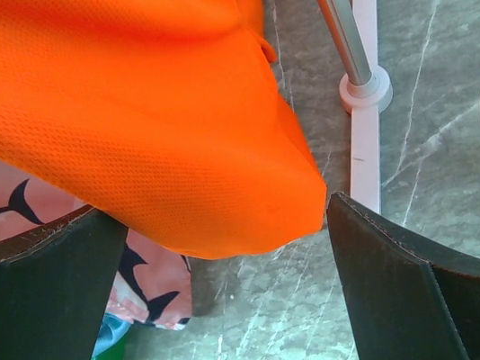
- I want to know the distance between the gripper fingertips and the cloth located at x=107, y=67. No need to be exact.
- around 70 millimetres
